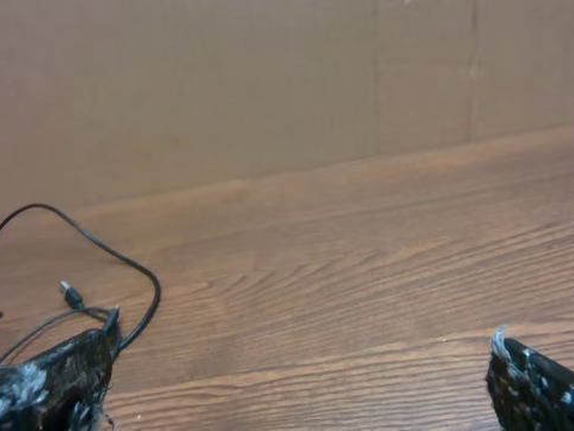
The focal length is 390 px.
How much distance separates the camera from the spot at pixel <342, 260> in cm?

40.0 cm

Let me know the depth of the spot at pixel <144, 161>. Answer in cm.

61.0 cm

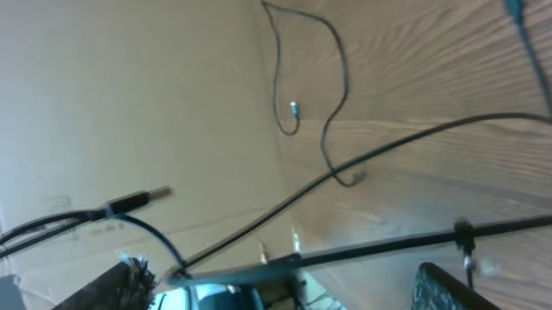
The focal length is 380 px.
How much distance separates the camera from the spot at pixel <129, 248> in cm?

93.7 cm

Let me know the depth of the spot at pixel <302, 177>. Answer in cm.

91.9 cm

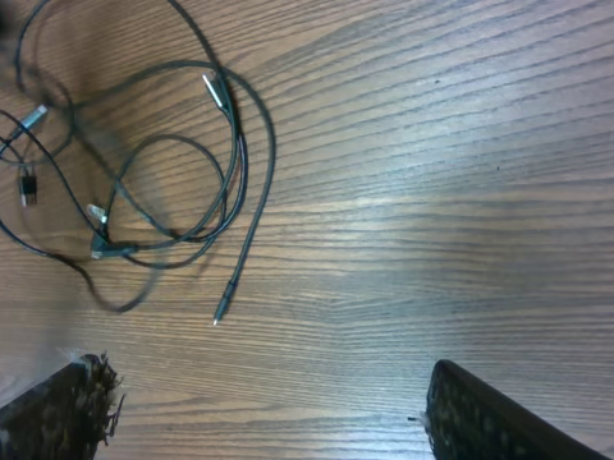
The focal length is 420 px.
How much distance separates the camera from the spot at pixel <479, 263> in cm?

27.8 cm

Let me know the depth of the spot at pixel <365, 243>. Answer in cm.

30.0 cm

